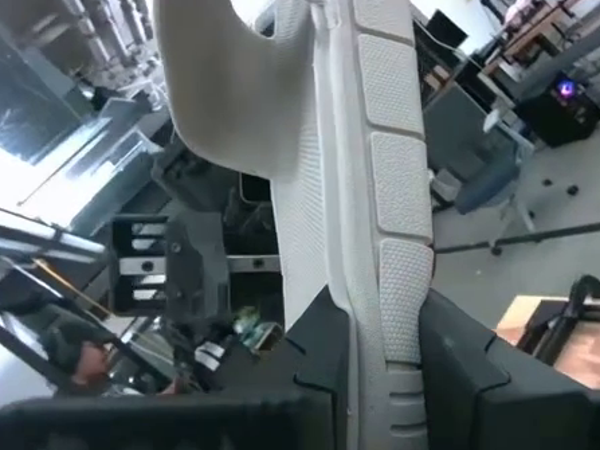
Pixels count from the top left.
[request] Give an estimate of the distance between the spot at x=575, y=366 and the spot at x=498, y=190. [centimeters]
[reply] That's roughly 234.6 centimeters.
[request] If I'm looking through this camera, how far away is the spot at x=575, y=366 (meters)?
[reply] That's 0.570 meters.
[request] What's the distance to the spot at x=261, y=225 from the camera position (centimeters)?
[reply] About 25.6 centimeters.
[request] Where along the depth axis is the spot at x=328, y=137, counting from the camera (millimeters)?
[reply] Looks like 99 millimeters.
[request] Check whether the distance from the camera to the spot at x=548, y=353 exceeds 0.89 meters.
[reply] no
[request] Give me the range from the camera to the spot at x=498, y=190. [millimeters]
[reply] It's roughly 2696 millimeters from the lens.
